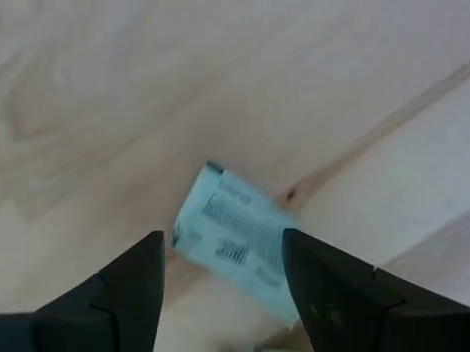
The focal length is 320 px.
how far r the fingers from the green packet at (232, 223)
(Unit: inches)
0.3 inches.
